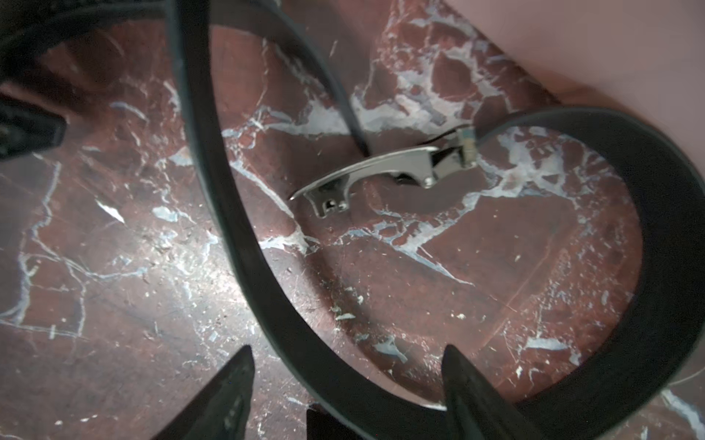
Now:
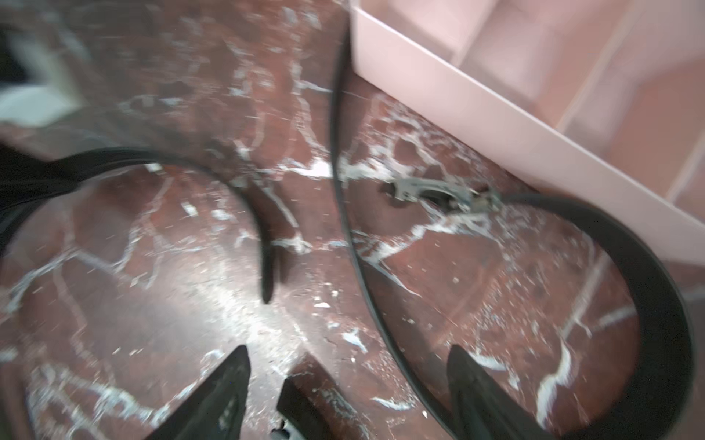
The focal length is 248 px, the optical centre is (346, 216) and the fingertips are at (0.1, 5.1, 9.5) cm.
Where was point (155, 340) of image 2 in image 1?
[113, 400]
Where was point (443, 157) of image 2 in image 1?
[507, 83]
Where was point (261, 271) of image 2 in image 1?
[246, 292]
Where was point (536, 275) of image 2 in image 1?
[614, 236]
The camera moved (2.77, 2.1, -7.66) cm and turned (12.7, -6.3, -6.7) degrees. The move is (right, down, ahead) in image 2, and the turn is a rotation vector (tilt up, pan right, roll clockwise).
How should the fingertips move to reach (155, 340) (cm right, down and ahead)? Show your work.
Match in image 1: (113, 400)
Lens distortion: small
Corrected for the turn = (113, 400) rotated by (-12.7, 6.3, 6.7) degrees = (98, 443)
Shift in y = 443 - 340 = 103 px
Pixels from centre = 443 - 216 = 227 px
Depth = (focal length · move down - pixels from centre · move ahead) / shift = (248 · 2.1 - 227 · (-7.66)) / 103 = (520.8 - (-1738.82)) / 103 = 2259.62 / 103 = 21.9 cm
Right of the camera ≈ -17.0 cm
Down from the camera ≈ 10.3 cm
Offset = (right, down, depth) - fingertips = (-17.0, 10.3, 21.9) - (0.1, 5.1, 9.5) = (-17.1, 5.2, 12.4) cm
Between the fingers? no
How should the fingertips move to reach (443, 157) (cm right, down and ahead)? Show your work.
Match in image 1: (507, 83)
Lens distortion: small
Corrected for the turn = (507, 83) rotated by (-12.7, 6.3, 6.7) degrees = (545, 160)
Shift in x = 545 - 443 = 102 px
Pixels from centre = 545 - 346 = 199 px
Depth = (focal length · move right - pixels from centre · move ahead) / shift = (248 · 2.77 - 199 · (-7.66)) / 102 = (686.96 - (-1524.34)) / 102 = 2211.3 / 102 = 21.7 cm
Right of the camera ≈ 8.5 cm
Down from the camera ≈ -4.8 cm
Offset = (right, down, depth) - fingertips = (8.5, -4.8, 21.7) - (0.1, 5.1, 9.5) = (8.4, -9.9, 12.2) cm
Between the fingers? no
